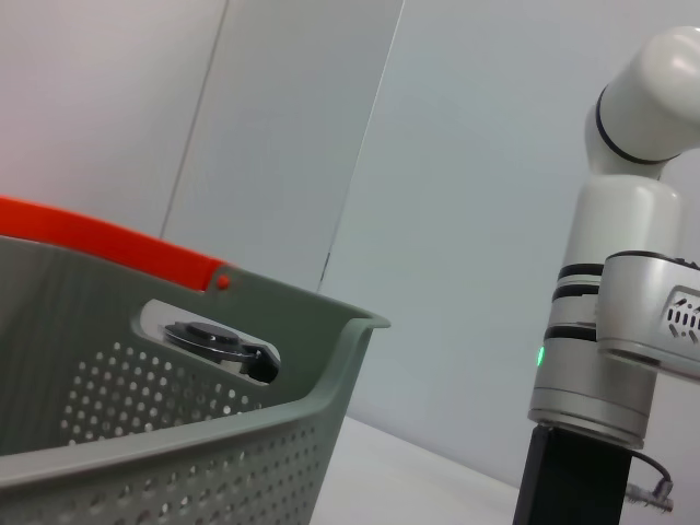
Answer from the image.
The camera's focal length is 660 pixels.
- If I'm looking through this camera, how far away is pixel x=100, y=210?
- That's 53.9 cm.
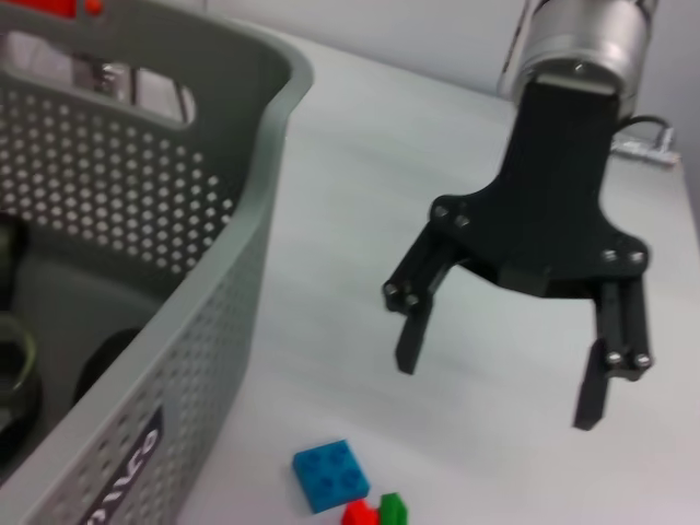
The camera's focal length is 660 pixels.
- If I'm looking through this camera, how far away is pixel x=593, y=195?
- That's 29.6 cm.
